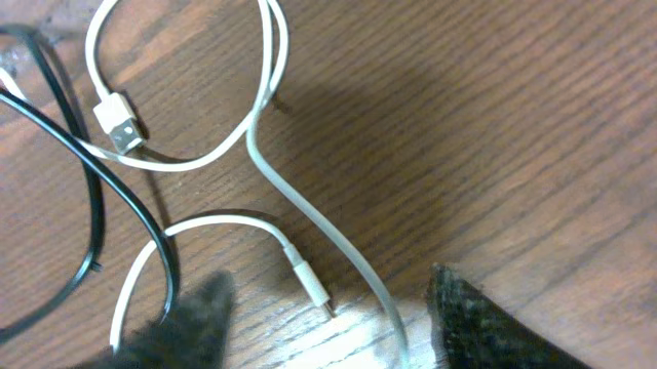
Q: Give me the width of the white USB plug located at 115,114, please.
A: 1.6 cm
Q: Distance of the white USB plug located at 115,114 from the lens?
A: 14.8 cm
